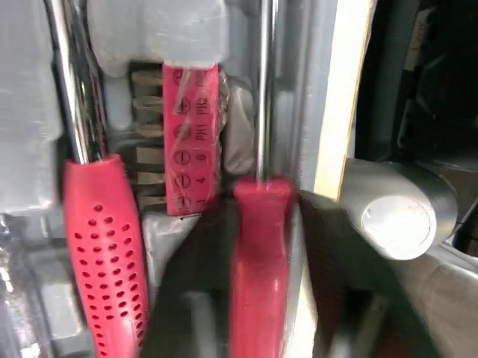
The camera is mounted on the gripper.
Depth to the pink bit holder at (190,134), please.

The distance from the camera to the pink bit holder at (190,134) is 91 mm.

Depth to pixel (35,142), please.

The distance from the camera to pixel (35,142) is 80 mm.

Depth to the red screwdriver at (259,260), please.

The distance from the camera to the red screwdriver at (259,260) is 95 mm.

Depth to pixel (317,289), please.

The distance from the camera to pixel (317,289) is 71 mm.

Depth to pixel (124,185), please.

The distance from the camera to pixel (124,185) is 93 mm.

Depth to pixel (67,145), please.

The distance from the camera to pixel (67,145) is 84 mm.

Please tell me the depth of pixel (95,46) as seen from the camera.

Along the camera's viewing axis, pixel (95,46) is 77 mm out.

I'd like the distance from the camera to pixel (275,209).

The estimated depth of pixel (275,209) from the camera is 89 mm.

